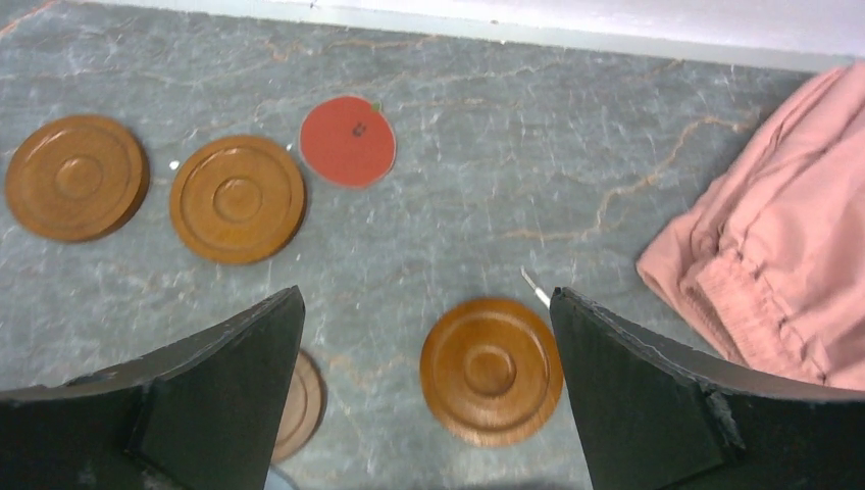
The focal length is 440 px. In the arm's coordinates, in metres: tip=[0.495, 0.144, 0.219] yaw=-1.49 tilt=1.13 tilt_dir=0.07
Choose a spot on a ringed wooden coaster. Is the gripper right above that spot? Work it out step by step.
Ringed wooden coaster: pixel (491, 364)
Spot straight below the gripper: (422, 330)
Offset right in the image ≈ 0.053 m
Offset up in the image ≈ -0.026 m
Image right, in the arm's axes = (cos(yaw), sin(yaw)) = (cos(-1.49), sin(-1.49)) = (0.081, -0.997)
Image up, in the arm's axes = (-sin(yaw), cos(yaw)) = (0.997, 0.081)
Move = offset right × image right + offset up × image up = 0.053 × (0.081, -0.997) + (-0.026) × (0.997, 0.081) = (-0.022, -0.055) m
New position = tip + move = (0.495, 0.144) + (-0.022, -0.055) = (0.473, 0.089) m
Distance to move = √((-0.022)² + (-0.055)²) = 0.059 m
Lined up (within 0.02 m)? 0.059 ≥ 0.02, so no
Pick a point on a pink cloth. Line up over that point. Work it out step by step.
Pink cloth: pixel (752, 264)
Spot straight below the gripper: (422, 330)
Offset right in the image ≈ 0.236 m
Offset up in the image ≈ 0.043 m
Image right, in the arm's axes = (cos(yaw), sin(yaw)) = (cos(-1.49), sin(-1.49)) = (0.081, -0.997)
Image up, in the arm's axes = (-sin(yaw), cos(yaw)) = (0.997, 0.081)
Move = offset right × image right + offset up × image up = 0.236 × (0.081, -0.997) + 0.043 × (0.997, 0.081) = (0.062, -0.232) m
New position = tip + move = (0.495, 0.144) + (0.062, -0.232) = (0.557, -0.088) m
Distance to move = √(0.062² + (-0.232)²) = 0.240 m
Lined up already (within 0.02 m)? 0.240 ≥ 0.02, so no
